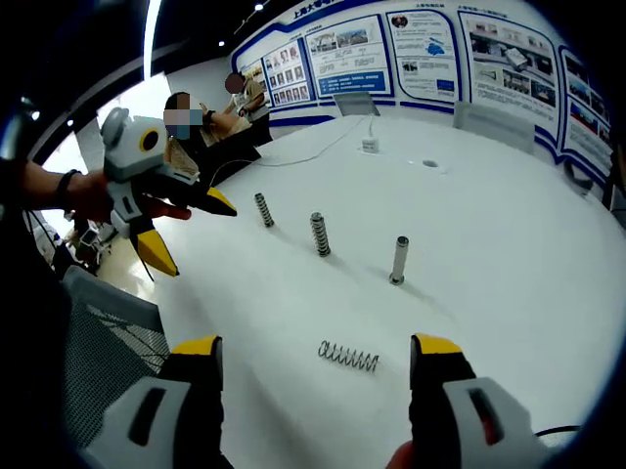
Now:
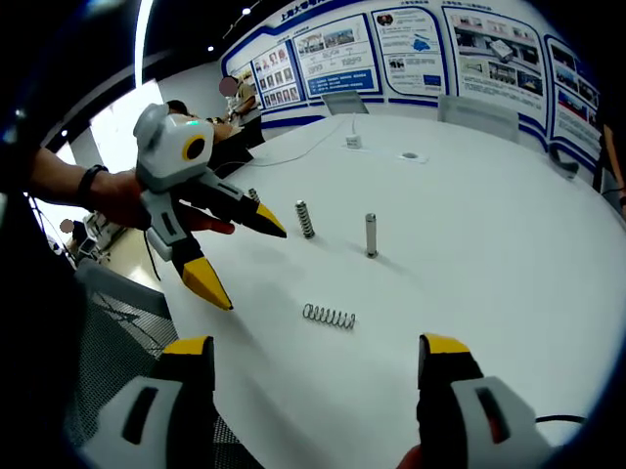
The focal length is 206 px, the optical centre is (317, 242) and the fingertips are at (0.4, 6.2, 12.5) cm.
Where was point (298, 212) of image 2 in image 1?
[314, 226]
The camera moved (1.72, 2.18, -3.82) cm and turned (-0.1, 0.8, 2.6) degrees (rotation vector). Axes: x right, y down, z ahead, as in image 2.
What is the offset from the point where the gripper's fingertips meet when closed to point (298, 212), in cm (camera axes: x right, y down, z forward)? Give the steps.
Same point in image 1: (314, 226)
Lens distortion: small
With the camera's turn undone = (314, 226) rotated by (0.1, -0.8, -2.6) degrees = (310, 226)
Parallax in y = 226 − 212 = 14 px
Pixels from centre = 226 − 242 = -16 px
Depth = (focal length × move down − pixels from centre × move ahead) / parallax = (206 × 2.18 − (-16) × (-3.82)) / 14 = (449.08 − 61.12) / 14 = 387.96 / 14 = 27.7 cm
Right of the camera = (x − centre x) × depth / focal length = (298 − 317) × 27.7 / 206 = -2.6 cm
Down from the camera = (y − centre y) × depth / focal length = (212 − 242) × 27.7 / 206 = -4.0 cm
Offset = (right, down, depth) − fingertips = (-2.6, -4.0, 27.7) − (0.4, 6.2, 12.5) = (-3.0, -10.2, 15.2) cm
Would closing now pinch that exact spot? no
